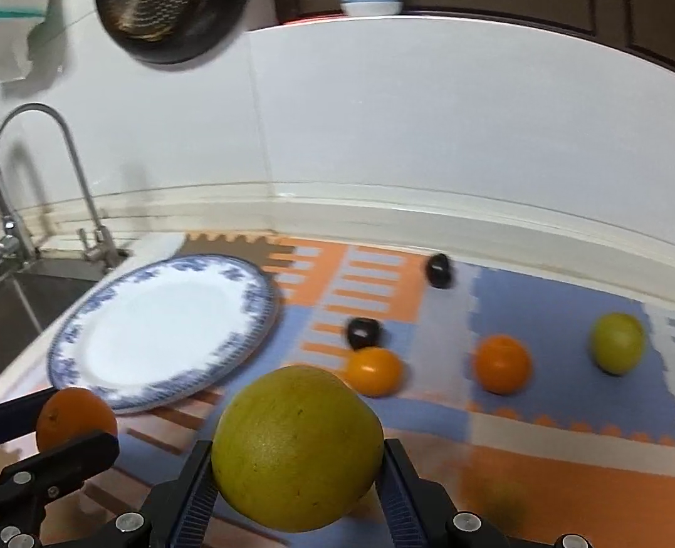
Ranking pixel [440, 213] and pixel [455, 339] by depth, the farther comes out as pixel [440, 213].
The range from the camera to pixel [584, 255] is 34.6 cm.
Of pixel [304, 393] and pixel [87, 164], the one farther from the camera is pixel [87, 164].
